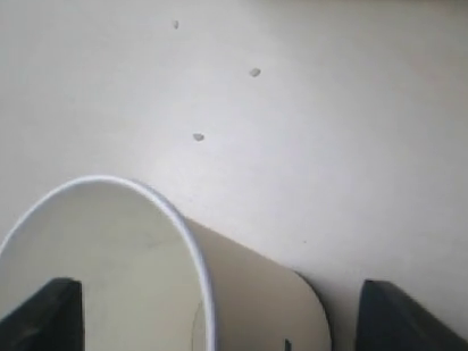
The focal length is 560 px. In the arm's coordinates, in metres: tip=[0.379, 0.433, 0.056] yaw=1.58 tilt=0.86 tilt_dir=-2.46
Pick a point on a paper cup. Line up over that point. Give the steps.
Paper cup: pixel (208, 337)
Spot straight below the gripper: (241, 318)
Offset right in the image ≈ 0.006 m, after correcting for the viewing angle (in raw pixels, the point is left of the landing spot)
Offset up in the image ≈ -0.004 m
Image right, in the arm's axes = (cos(yaw), sin(yaw)) = (cos(1.58), sin(1.58)) = (-0.009, 1.000)
Image up, in the arm's axes = (-sin(yaw), cos(yaw)) = (-1.000, -0.009)
Move = offset right × image right + offset up × image up = 0.006 × (-0.009, 1.000) + (-0.004) × (-1.000, -0.009) = (0.004, 0.006) m
Target = tip + move = (0.379, 0.433) + (0.004, 0.006) = (0.383, 0.439) m
Length of the move = √(0.004² + 0.006²) = 0.007 m
Lined up to begin with (within 0.02 m)? 0.007 < 0.02, so yes
